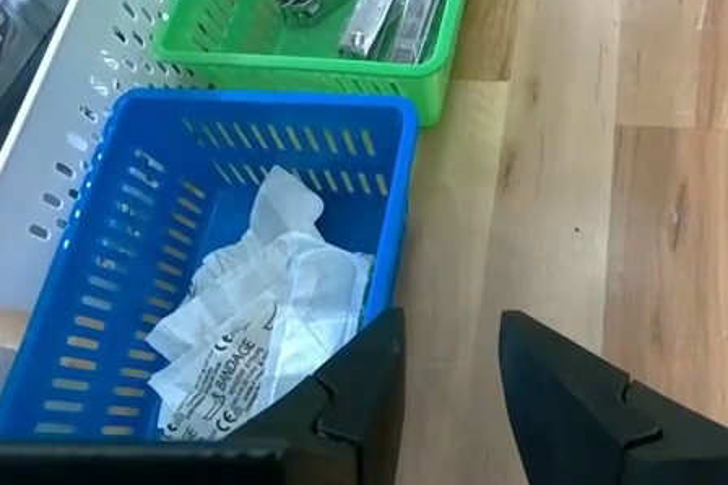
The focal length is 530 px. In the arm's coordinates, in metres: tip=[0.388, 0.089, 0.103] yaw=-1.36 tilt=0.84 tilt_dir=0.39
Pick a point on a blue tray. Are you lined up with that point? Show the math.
Blue tray: pixel (77, 327)
Spot straight below the gripper: (484, 415)
Offset right in the image ≈ -0.131 m
Offset up in the image ≈ 0.024 m
Image right, in the arm's axes = (cos(yaw), sin(yaw)) = (cos(-1.36), sin(-1.36)) = (0.209, -0.978)
Image up, in the arm's axes = (-sin(yaw), cos(yaw)) = (0.978, 0.209)
Move = offset right · image right + offset up · image up = -0.131 · (0.209, -0.978) + 0.024 · (0.978, 0.209) = (-0.004, 0.133) m
New position = tip + move = (0.388, 0.089) + (-0.004, 0.133) = (0.384, 0.222) m
Distance to move = √((-0.004)² + 0.133²) = 0.133 m
Lined up (within 0.02 m)? 0.133 ≥ 0.02, so no
